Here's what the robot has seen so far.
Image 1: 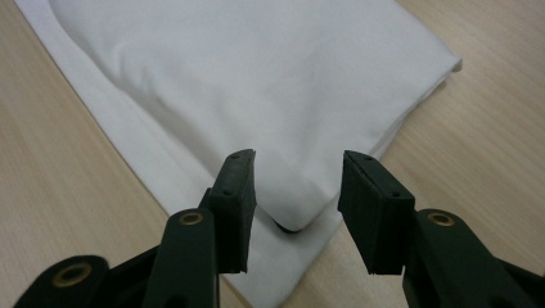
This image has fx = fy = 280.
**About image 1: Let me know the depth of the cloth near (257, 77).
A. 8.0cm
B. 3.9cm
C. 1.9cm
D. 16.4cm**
D. 16.4cm

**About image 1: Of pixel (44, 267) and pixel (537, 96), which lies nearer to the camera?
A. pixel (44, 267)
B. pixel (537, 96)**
A. pixel (44, 267)

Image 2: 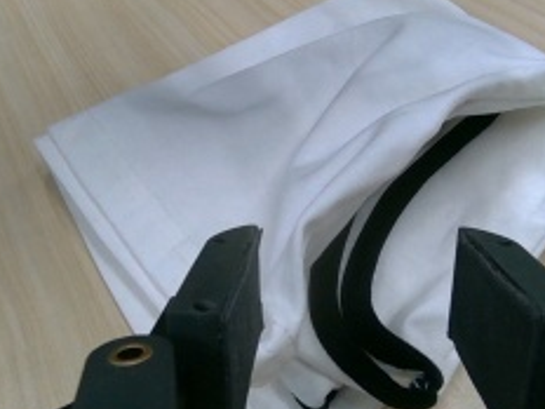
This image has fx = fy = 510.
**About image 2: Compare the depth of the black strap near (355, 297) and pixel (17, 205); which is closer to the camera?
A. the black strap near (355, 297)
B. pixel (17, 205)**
A. the black strap near (355, 297)

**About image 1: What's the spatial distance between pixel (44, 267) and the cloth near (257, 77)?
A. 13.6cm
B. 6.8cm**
A. 13.6cm

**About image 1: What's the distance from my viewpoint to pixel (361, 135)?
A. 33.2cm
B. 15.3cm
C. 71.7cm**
B. 15.3cm

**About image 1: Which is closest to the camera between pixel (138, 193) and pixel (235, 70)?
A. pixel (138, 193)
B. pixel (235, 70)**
A. pixel (138, 193)

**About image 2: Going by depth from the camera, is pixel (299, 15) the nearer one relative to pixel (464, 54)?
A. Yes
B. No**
B. No

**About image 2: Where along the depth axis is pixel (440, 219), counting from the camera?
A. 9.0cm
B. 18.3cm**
B. 18.3cm

